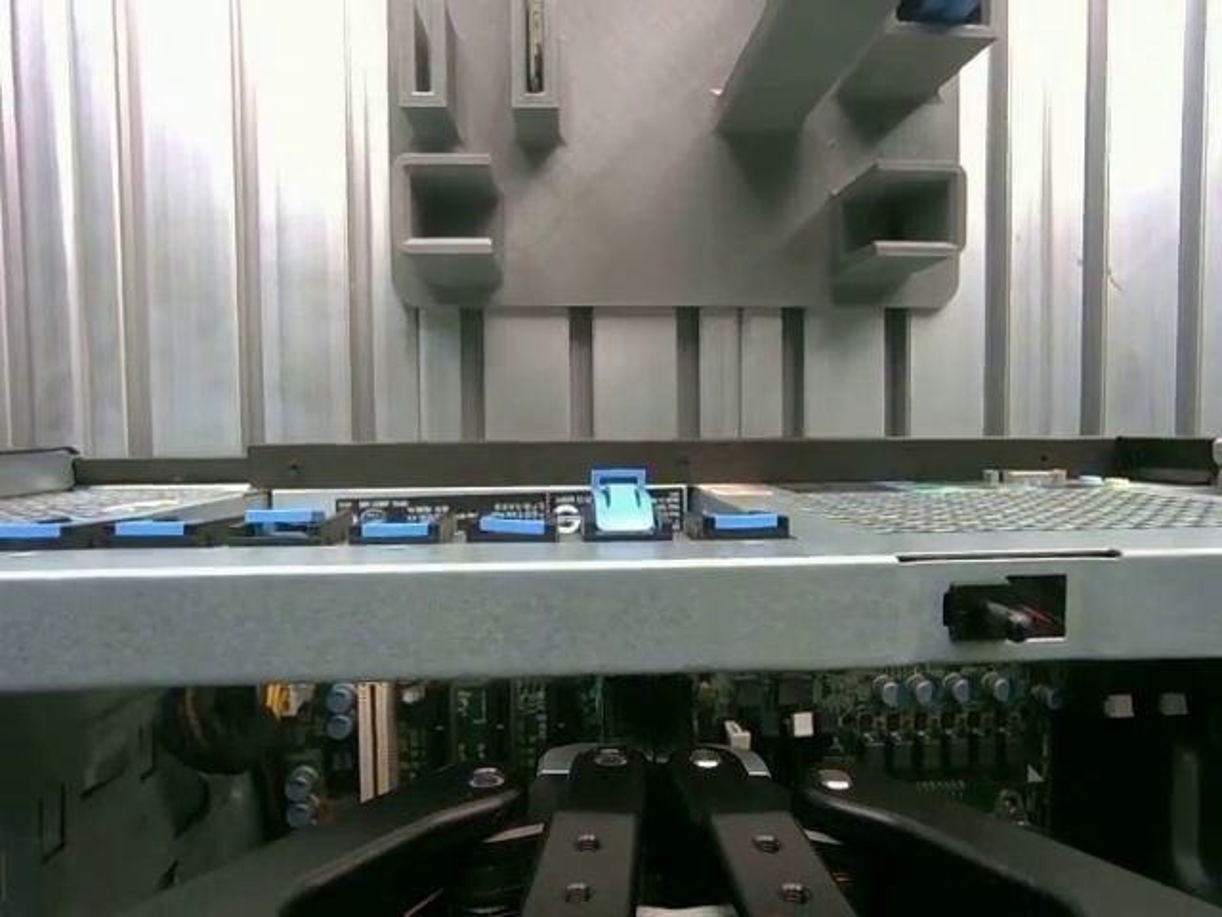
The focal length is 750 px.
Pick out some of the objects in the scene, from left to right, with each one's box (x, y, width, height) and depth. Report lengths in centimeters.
gray tool holder panel: [0, 543, 1222, 149], 10.4 cm
blue latch: [113, 520, 72, 19], 12.5 cm
blue latch: [244, 508, 81, 19], 12.9 cm
blue latch: [361, 522, 71, 19], 12.8 cm
gray tool holder panel: [390, 0, 605, 309], 26.7 cm
blue latch: [479, 516, 67, 21], 13.0 cm
blue latch: [592, 470, 65, 65], 14.3 cm
blue latch: [706, 512, 73, 21], 13.3 cm

